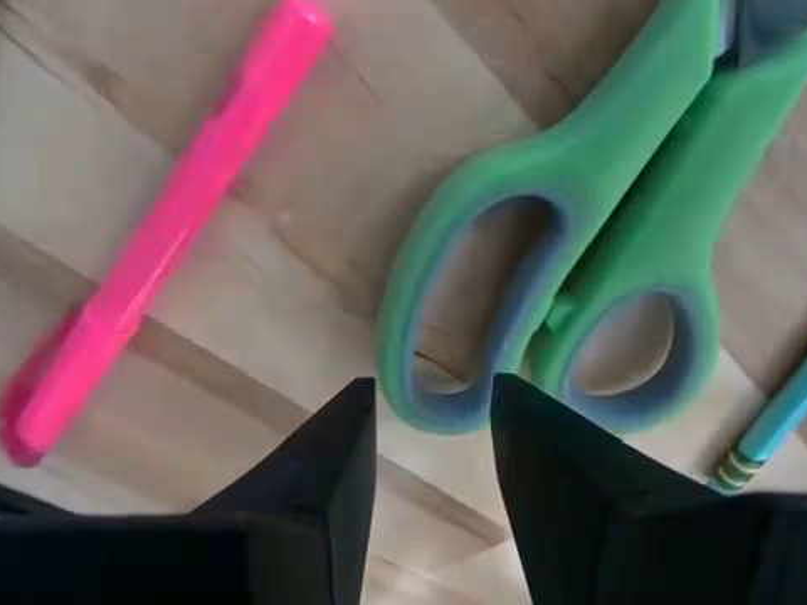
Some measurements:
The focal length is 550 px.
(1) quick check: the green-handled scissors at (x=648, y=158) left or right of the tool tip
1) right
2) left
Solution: 1
